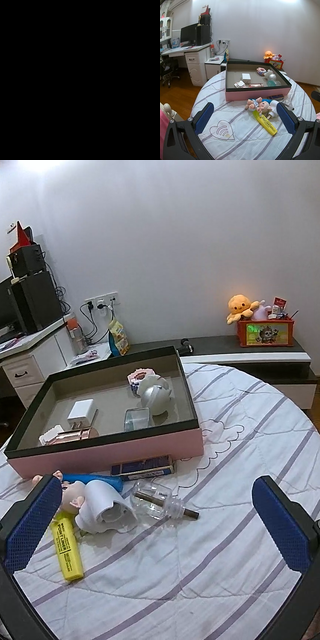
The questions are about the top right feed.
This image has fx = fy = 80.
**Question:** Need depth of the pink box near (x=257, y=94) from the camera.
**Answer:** ~26.6cm

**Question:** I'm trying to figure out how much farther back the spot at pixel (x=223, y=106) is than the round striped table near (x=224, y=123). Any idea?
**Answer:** ~4.9cm

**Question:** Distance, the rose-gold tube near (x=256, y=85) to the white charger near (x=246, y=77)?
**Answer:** ~9.0cm

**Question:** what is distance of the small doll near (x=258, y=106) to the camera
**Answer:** ~22.3cm

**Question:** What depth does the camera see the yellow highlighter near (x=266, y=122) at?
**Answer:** ~18.8cm

